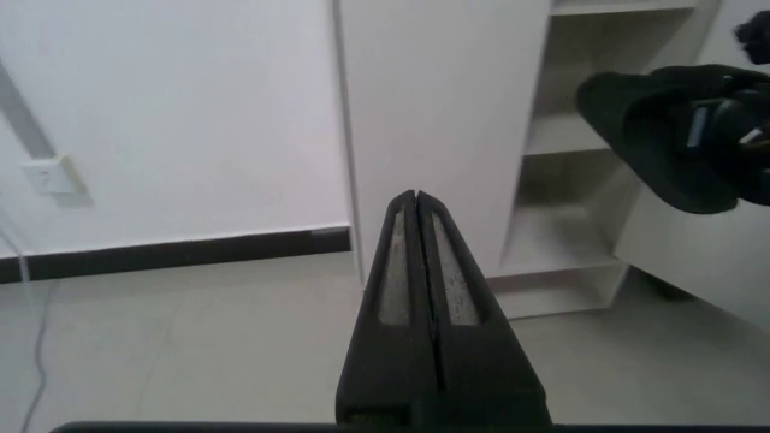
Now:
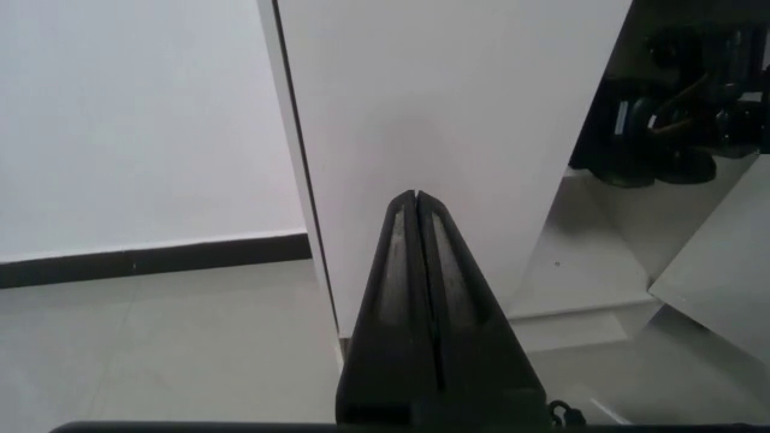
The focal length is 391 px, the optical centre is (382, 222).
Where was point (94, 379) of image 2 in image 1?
[157, 341]
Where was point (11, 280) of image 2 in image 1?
[89, 269]
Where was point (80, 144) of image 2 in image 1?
[164, 152]
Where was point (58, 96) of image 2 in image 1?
[156, 115]
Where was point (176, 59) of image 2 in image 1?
[242, 88]
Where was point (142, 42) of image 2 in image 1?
[221, 76]
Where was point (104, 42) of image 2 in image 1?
[194, 76]
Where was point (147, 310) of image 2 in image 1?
[198, 291]
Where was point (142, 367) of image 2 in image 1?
[196, 332]
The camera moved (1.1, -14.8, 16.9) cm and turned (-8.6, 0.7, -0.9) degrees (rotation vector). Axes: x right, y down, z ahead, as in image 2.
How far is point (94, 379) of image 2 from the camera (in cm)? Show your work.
Same point in image 1: (157, 341)
Lens distortion: small
Without the rotation = (157, 341) rotated by (8.6, -0.7, 0.9) degrees = (157, 276)
Disparity in y = 276 - 379 = -103 px
Pixels from centre = 276 - 222 = 54 px
Depth = (focal length * move down - pixels from centre * move ahead) / disparity = (391 * (-14.8) - 54 * 16.9) / (-103) = (-5786.8 - 912.6) / (-103) = -6699.4 / (-103) = 65.0 cm
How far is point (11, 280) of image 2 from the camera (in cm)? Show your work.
Same point in image 1: (89, 269)
Lens distortion: small
Without the rotation = (89, 269) rotated by (8.6, -0.7, 0.9) degrees = (83, 206)
Disparity in y = 206 - 280 = -74 px
Pixels from centre = 206 - 222 = -16 px
Depth = (focal length * move down - pixels from centre * move ahead) / disparity = (391 * (-14.8) - (-16) * 16.9) / (-74) = (-5786.8 - (-270.4)) / (-74) = -5516.4 / (-74) = 74.5 cm
